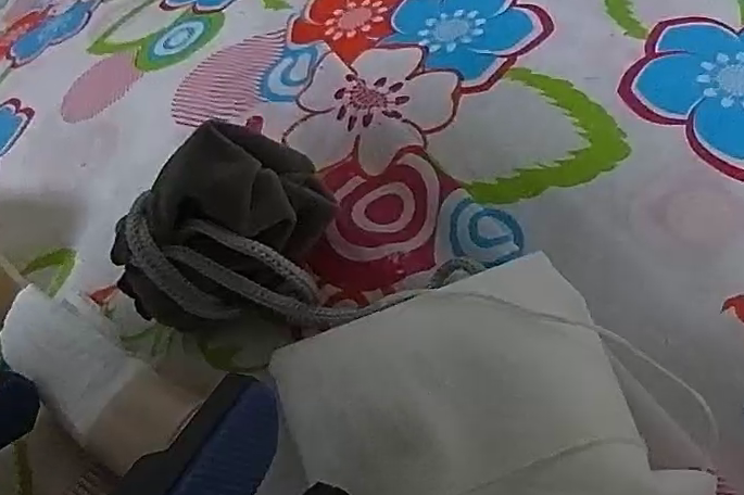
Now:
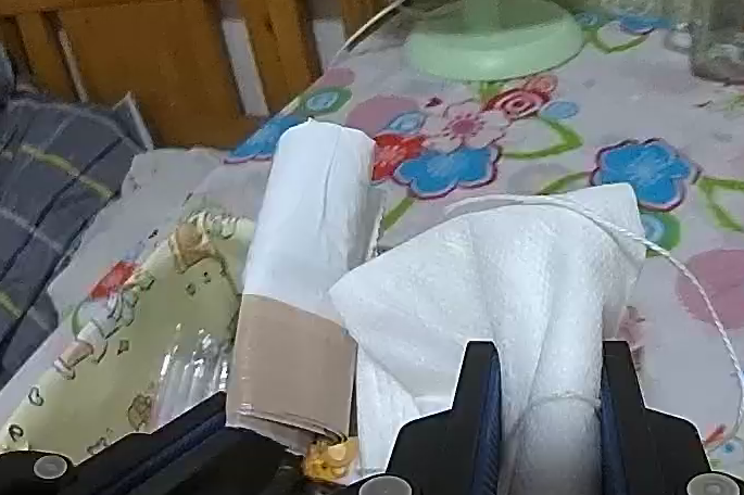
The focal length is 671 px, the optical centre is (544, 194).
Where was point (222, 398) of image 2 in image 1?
moved
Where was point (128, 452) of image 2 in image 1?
on the gripper
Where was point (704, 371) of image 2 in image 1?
hidden
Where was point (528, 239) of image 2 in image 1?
moved
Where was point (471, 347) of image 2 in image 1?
out of view
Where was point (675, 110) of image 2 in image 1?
out of view
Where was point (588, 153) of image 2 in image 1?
out of view
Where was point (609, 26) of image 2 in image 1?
out of view
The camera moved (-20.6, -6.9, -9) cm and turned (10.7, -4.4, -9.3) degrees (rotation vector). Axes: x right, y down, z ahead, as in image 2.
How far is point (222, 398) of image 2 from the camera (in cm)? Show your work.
In image 1: it moved, so can't triangulate
Depth by eye ≈ 12.9 cm
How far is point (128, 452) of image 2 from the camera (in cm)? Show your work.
In image 1: it moves with the camera, so can't triangulate
Depth by eye ≈ 10.2 cm
